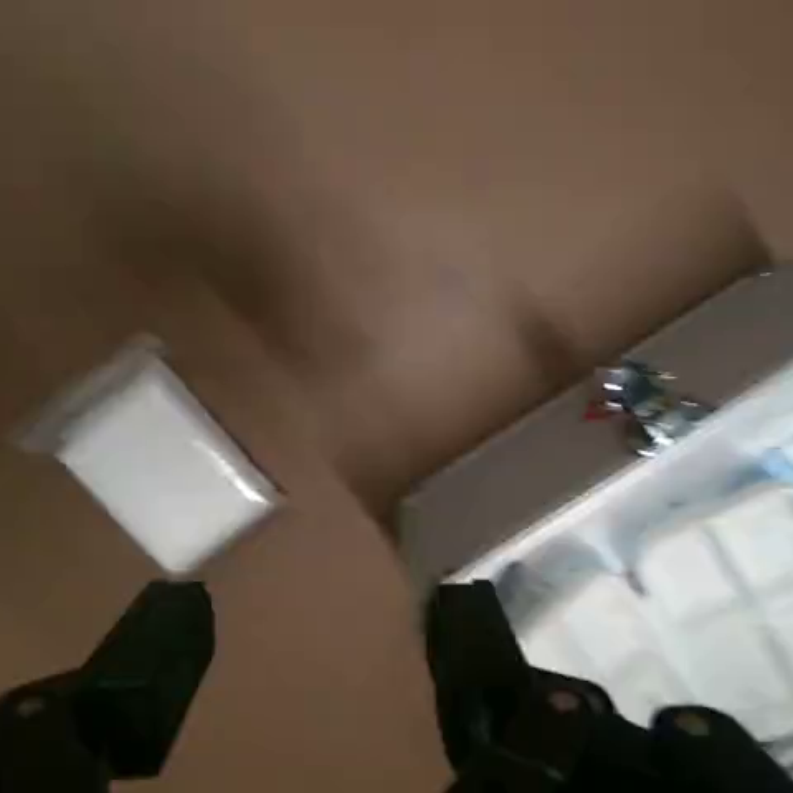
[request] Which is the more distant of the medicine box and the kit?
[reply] The medicine box is further away.
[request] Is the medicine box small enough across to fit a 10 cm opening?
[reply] Yes.
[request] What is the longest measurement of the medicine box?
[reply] I'd put the medicine box at 12.0 cm.
